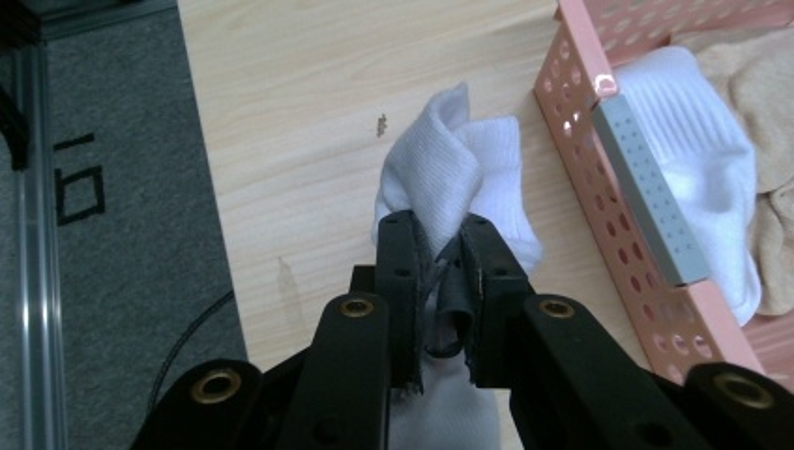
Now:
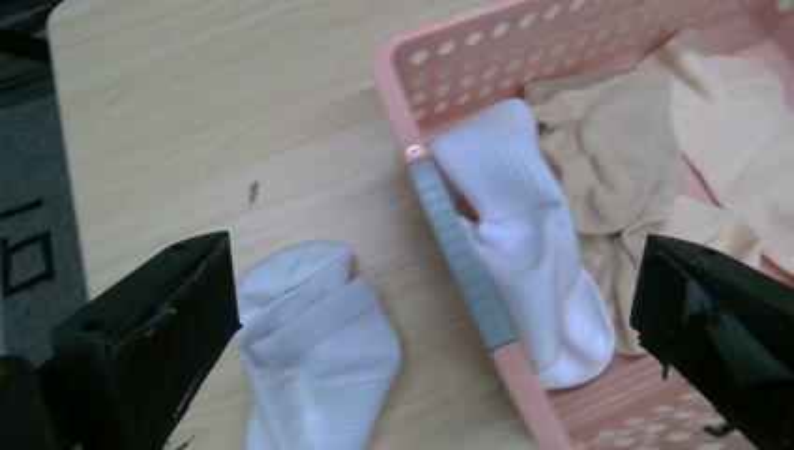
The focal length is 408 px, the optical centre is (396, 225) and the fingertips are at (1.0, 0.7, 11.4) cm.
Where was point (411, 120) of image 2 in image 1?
[601, 52]
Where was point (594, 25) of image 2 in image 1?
out of view
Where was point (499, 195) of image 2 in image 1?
[673, 140]
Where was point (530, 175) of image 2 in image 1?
[714, 120]
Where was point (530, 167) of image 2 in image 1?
[715, 113]
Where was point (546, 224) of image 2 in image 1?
[728, 170]
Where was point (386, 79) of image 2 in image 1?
[576, 8]
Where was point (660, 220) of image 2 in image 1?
out of view
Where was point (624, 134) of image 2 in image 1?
[784, 92]
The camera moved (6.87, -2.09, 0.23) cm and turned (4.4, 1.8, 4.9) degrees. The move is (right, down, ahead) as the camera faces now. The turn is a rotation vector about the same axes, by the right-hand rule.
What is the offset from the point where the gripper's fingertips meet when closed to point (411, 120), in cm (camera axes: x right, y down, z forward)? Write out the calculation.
Same point in image 1: (601, 52)
Lens distortion: small
Without the rotation = (601, 52) rotated by (-4.4, -1.8, -4.9) degrees = (566, 75)
Disparity in x = 566 - 411 = 155 px
Pixels from centre = 566 - 396 = 170 px
Depth = (focal length * move right - pixels from centre * move ahead) / disparity = (408 * 6.87 - 170 * 0.23) / 155 = (2802.96 - 39.1) / 155 = 2763.86 / 155 = 17.8 cm
Right of the camera = (x - centre x) * depth / focal length = (411 - 396) * 17.8 / 408 = 0.7 cm
Down from the camera = (y - centre y) * depth / focal length = (120 - 225) * 17.8 / 408 = -4.6 cm
Offset = (right, down, depth) - fingertips = (0.7, -4.6, 17.8) - (1.0, 0.7, 11.4) = (-0.3, -5.3, 6.4) cm
Between the fingers? no
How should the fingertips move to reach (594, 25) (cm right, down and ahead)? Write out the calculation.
Same point in image 1: out of view, so can't triangulate
Depth by eye: about 23.4 cm
Right of the camera: about 11.5 cm
Down from the camera: about -11.6 cm
Offset = (right, down, depth) - fingertips = (11.5, -11.6, 23.4) - (1.0, 0.7, 11.4) = (10.5, -12.3, 12.0) cm
Between the fingers? no
